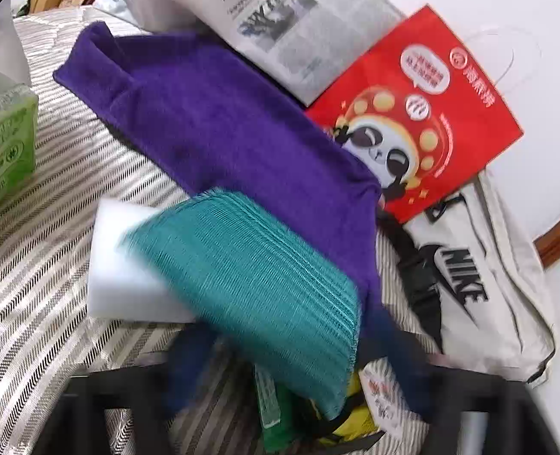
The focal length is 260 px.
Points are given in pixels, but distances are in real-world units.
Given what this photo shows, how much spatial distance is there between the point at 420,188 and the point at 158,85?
0.364 meters

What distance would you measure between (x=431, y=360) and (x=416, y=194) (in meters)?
0.331

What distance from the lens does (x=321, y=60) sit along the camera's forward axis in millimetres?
299

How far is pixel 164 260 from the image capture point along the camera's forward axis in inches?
3.76

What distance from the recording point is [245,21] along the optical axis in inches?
11.12

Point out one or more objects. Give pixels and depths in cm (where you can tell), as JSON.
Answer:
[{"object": "bed", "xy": [13, 311]}, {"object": "sponge", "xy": [120, 254], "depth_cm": 9.2}]

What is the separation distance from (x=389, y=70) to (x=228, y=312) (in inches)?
13.49

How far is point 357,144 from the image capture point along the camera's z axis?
0.339 metres

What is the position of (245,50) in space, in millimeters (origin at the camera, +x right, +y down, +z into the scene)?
(-51, -246, 304)

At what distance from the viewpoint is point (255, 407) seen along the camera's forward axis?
0.401 ft

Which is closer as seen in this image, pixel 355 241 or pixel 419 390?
pixel 419 390

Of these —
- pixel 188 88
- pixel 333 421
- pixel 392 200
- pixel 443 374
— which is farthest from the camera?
pixel 392 200

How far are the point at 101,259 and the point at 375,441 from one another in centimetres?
20.6

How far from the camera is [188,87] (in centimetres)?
25.6

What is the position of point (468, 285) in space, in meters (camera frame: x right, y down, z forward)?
(0.253, 0.076, 0.284)

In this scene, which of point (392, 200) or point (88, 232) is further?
point (392, 200)

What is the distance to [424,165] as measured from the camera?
0.323 metres

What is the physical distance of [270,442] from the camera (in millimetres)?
105
